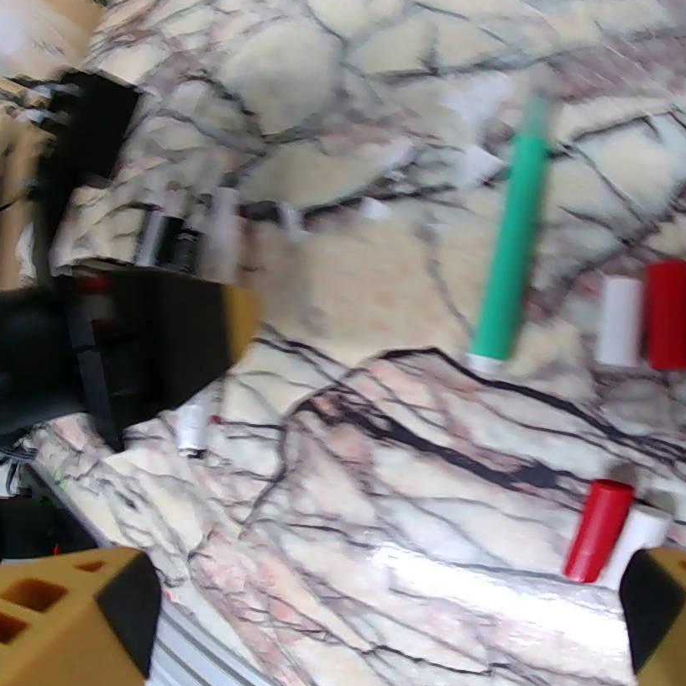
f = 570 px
(1) What's the depth of the white cap at <621, 292> in this frame? No need to be exact. Write numbers in words.
Solution: One hundred ninety millimetres.
(2) What's the along-axis gap between the gripper tips and the red cap at <610, 499>? No need to be exact. Write numbers in words.
Solution: Sixty-one millimetres.
(3) How far should the hand move laterally to line up with the white cap at <621, 292>? No need to be exact. Write numbers in words.
Solution: Right: seventy-eight millimetres.
(4) How much more must the gripper move forward for its fingers to be level with the green pen at <510, 271>? No need to be exact. Write numbers in words.
Solution: One hundred thirty-seven millimetres.
(5) Estimate the left/right move needed to align the gripper with the green pen at <510, 271>. No need to be exact. Write numbers in words.
Solution: Right: forty-two millimetres.
(6) The red cap at <610, 499>, left of the hand or right of it?
Solution: Right.
